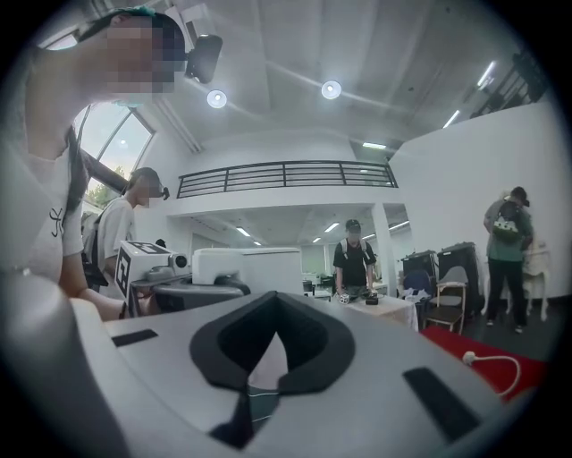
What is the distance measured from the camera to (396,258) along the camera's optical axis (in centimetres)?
356.9

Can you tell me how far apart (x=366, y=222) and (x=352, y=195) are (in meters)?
1.746

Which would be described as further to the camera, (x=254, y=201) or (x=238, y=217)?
(x=238, y=217)

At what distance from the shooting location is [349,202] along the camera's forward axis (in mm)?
2464

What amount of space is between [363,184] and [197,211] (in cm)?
370.9

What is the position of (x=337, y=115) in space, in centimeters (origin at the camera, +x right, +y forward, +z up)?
(139.6, 284.2, 297.9)

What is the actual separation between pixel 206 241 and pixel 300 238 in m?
3.315

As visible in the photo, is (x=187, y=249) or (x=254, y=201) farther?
(x=187, y=249)

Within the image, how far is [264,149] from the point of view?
9.852ft

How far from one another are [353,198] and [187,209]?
3.548 metres

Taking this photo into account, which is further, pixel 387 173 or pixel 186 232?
pixel 186 232

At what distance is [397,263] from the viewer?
11.200 ft

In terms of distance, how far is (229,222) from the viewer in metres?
3.663

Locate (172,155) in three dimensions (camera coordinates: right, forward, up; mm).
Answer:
(-2739, 2481, 1775)

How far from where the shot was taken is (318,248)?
17.570 ft

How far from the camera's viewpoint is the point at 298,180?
2775mm

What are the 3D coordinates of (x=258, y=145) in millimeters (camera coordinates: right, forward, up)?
(-649, 3042, 2070)

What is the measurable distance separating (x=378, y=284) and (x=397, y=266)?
2162 millimetres

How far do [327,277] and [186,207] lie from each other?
5.345 meters

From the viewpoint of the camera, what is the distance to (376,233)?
96.03 inches

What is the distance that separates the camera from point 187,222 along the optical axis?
10.596 ft
